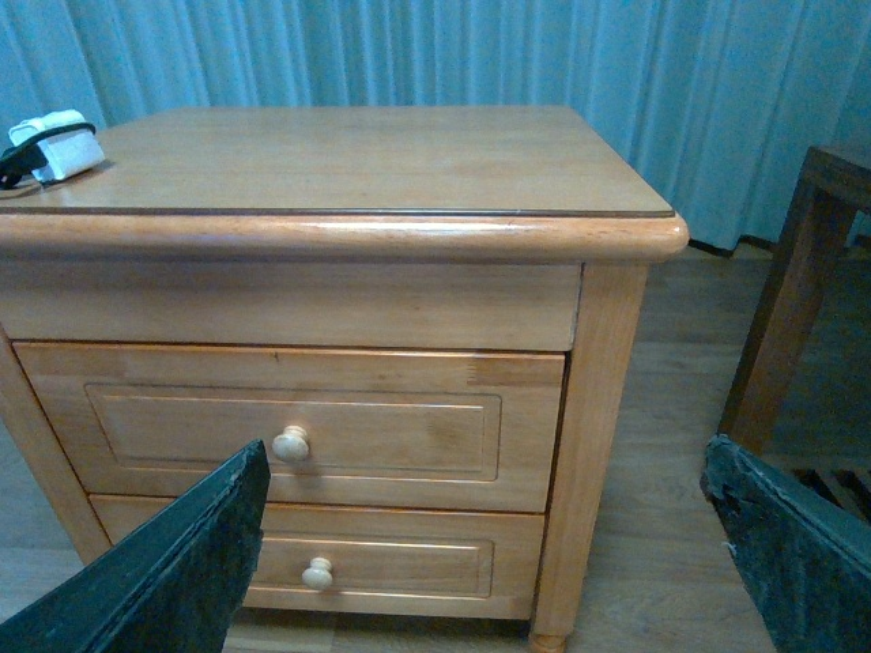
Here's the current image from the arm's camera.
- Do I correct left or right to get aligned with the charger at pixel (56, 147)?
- Easy: left.
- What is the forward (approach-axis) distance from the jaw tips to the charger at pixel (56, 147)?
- Still 265 mm.
